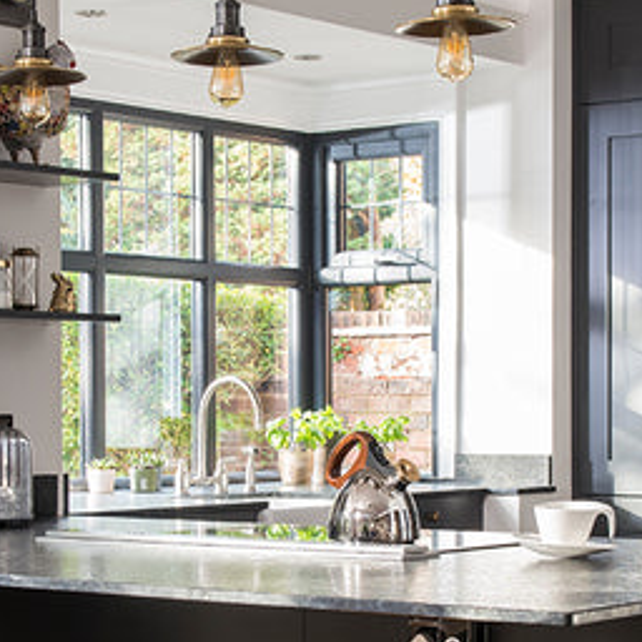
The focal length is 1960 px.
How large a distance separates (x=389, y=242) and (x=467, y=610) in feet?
15.9

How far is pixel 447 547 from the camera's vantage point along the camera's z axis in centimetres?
397

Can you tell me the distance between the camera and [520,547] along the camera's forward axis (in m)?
4.13

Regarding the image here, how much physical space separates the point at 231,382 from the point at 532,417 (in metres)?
1.14

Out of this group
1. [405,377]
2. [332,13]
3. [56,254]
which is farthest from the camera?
[405,377]

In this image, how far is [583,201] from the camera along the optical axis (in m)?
7.06

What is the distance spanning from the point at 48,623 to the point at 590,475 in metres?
3.44

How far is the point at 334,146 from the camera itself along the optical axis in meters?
7.91

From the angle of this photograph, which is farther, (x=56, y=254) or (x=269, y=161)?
(x=269, y=161)

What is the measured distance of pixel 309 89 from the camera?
25.6 ft

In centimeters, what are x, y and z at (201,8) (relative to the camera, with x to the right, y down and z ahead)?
(-37, -96, 613)

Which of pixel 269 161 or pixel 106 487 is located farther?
pixel 269 161

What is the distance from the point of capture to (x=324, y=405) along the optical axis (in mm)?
7870

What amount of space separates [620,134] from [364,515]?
133 inches

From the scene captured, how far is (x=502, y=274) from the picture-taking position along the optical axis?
23.3ft

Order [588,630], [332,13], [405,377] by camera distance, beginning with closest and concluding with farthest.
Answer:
1. [588,630]
2. [332,13]
3. [405,377]

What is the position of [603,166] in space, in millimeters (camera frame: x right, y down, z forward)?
(999, -543, 7012)

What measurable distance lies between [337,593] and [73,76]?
1.86 m

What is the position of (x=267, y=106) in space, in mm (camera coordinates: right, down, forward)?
(-209, -825, 7662)

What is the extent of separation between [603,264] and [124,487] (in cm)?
187

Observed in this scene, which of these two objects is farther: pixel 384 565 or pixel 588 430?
pixel 588 430

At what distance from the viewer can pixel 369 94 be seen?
25.2 ft

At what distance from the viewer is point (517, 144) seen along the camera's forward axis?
7.08 metres
